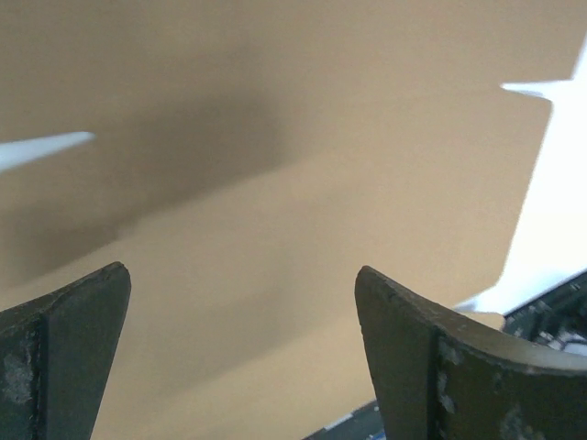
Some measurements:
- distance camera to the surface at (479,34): 9 in.
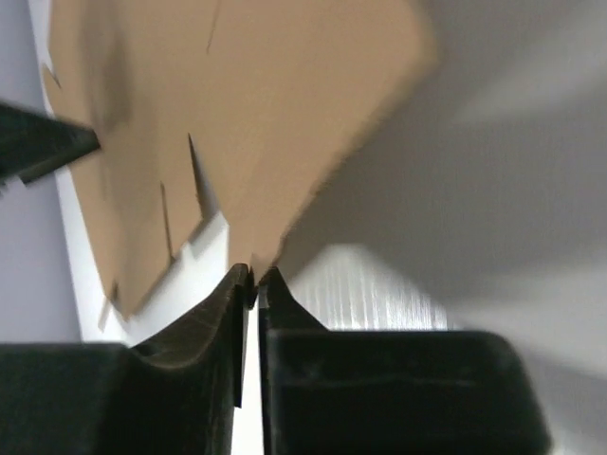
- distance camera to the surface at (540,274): 4 in.
